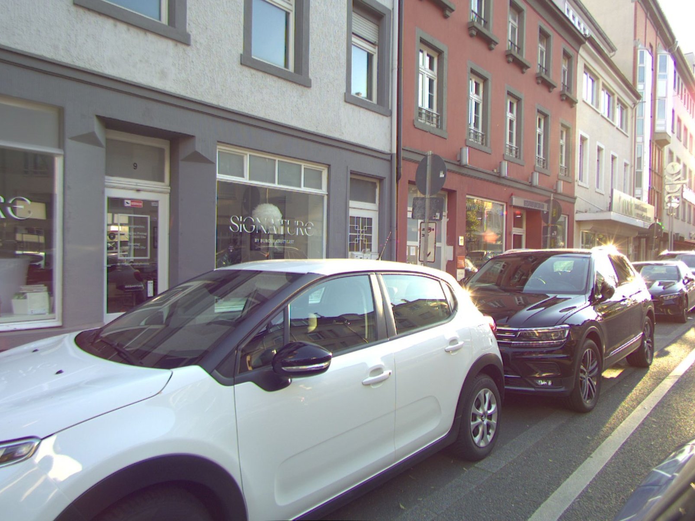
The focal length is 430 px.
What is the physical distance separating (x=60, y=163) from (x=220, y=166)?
2231 millimetres

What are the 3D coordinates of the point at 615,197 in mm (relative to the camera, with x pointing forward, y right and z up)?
(17637, 10497, 2372)

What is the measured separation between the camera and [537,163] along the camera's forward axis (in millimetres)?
15023

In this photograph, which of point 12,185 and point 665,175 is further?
point 665,175

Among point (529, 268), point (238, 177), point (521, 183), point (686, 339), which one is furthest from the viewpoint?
point (521, 183)

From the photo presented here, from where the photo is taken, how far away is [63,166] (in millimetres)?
4974

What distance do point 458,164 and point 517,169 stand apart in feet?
12.1

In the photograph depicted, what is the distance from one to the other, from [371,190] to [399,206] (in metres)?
0.70

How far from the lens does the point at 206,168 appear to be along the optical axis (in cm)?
631

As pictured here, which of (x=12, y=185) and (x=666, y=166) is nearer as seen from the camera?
(x=12, y=185)

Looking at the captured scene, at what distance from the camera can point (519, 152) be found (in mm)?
14254

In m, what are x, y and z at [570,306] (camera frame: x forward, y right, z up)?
(4.41, 2.19, -0.44)

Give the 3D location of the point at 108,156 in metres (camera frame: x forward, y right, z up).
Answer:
(5.80, -3.34, 1.40)

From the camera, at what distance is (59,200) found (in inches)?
196

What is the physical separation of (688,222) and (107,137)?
45.9 meters

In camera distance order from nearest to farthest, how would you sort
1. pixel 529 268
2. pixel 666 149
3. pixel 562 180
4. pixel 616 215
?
pixel 529 268, pixel 562 180, pixel 616 215, pixel 666 149

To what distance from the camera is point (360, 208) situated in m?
9.02

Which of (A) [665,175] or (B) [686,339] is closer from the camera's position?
(B) [686,339]

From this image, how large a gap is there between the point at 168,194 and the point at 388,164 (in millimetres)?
4722

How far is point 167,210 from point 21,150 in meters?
2.05

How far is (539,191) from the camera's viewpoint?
15189mm

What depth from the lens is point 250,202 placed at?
1059 cm

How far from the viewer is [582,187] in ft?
60.5
